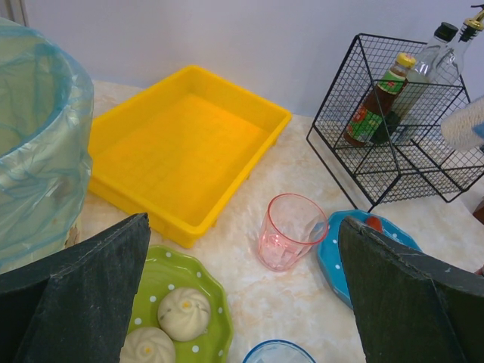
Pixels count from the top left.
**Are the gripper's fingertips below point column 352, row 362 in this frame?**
nope

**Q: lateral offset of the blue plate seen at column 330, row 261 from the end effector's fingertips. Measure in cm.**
13.5 cm right

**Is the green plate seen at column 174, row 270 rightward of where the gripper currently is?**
nope

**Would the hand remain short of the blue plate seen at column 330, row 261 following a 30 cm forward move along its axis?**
nope

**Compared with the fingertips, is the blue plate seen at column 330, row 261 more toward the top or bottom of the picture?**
bottom

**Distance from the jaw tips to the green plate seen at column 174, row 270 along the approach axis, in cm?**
10.2 cm

